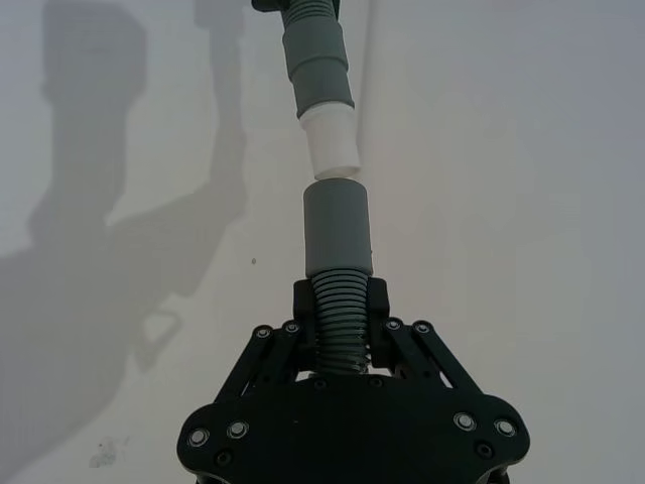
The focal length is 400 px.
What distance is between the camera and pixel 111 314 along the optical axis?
0.248 m

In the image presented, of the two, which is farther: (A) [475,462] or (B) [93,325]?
(B) [93,325]

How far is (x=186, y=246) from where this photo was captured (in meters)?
0.282

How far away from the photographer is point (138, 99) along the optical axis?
242 mm

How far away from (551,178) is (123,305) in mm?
368

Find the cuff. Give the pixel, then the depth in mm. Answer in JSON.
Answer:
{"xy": [338, 228], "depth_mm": 170}

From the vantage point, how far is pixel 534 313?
1.190 ft

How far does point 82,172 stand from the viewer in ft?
0.753

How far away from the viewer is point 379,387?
0.379ft

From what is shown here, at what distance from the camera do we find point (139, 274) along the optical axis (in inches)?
10.24

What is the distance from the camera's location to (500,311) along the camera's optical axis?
1.244 ft

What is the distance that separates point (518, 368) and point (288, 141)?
29.4cm

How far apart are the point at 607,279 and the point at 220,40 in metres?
0.371

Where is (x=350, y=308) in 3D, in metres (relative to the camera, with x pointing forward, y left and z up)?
(0.161, -0.010, -0.027)

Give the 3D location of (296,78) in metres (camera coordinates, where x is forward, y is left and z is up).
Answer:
(0.179, 0.013, 0.074)

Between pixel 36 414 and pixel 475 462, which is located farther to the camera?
pixel 36 414

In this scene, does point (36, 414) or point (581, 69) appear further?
point (581, 69)

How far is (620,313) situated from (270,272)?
307mm
